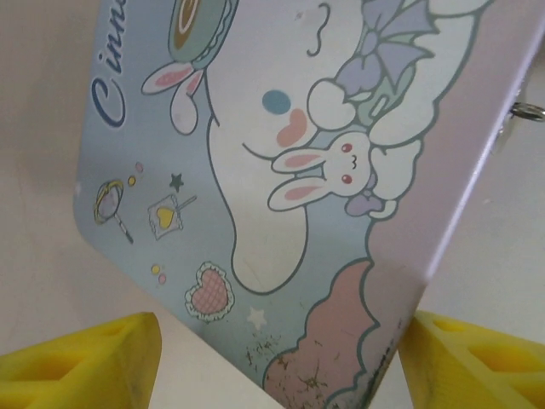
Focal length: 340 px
point x=170, y=98 distance from lens - 10.0 centimetres
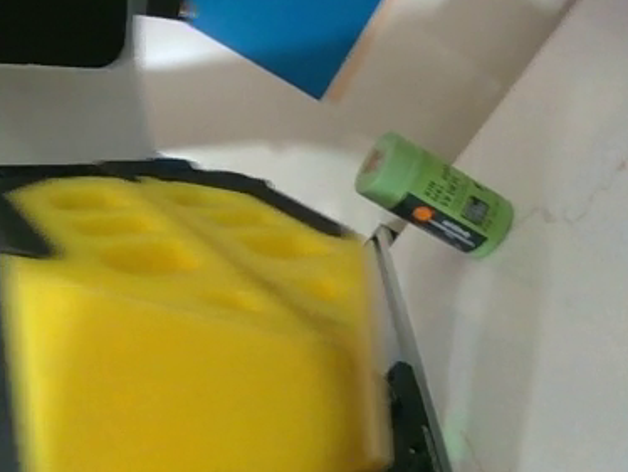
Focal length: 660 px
point x=465, y=133 distance from lens - 67.0 centimetres
